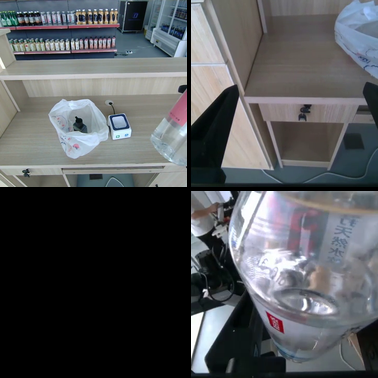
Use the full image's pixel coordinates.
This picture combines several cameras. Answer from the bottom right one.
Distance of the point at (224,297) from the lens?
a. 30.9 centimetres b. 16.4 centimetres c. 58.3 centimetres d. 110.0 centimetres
c
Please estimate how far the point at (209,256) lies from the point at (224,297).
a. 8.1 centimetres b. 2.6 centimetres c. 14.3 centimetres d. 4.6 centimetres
c
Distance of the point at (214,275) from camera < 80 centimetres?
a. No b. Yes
b
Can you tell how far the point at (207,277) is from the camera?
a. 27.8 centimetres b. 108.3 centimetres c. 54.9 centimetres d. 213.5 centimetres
c
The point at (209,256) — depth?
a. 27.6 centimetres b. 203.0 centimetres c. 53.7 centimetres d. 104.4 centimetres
c
